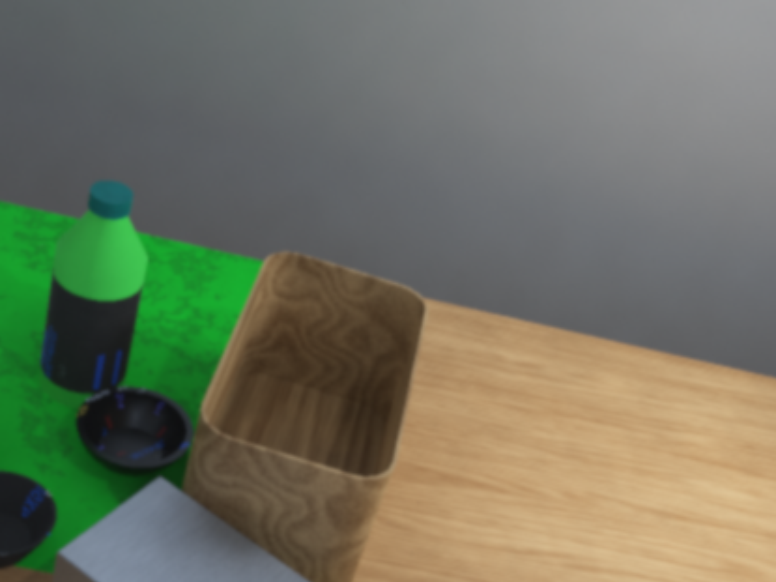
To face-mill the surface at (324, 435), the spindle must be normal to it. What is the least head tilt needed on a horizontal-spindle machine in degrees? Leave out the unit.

90

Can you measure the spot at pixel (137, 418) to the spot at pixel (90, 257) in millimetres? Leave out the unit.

136

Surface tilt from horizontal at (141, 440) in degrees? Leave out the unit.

1

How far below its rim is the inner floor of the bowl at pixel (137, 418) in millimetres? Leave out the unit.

24

